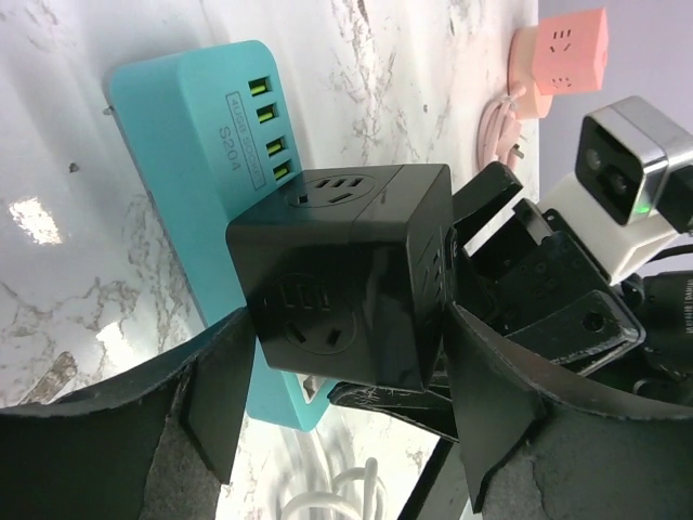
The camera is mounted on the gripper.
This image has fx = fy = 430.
1. How far off is the teal power strip at pixel (203, 116) from the hand's fingertips, in centimeters? Return JSON.
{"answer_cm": 7.9}
